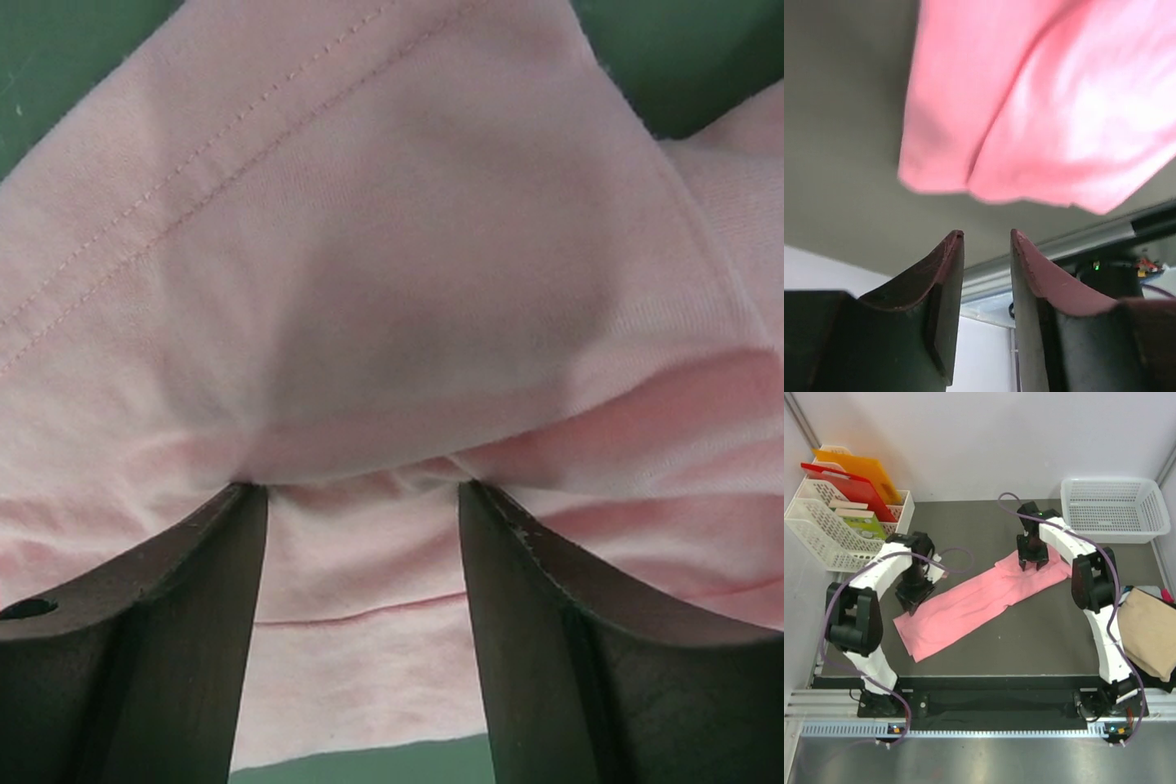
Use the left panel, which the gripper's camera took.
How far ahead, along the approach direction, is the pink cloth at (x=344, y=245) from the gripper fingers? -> Approximately 9 millimetres.
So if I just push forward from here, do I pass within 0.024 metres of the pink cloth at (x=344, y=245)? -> no
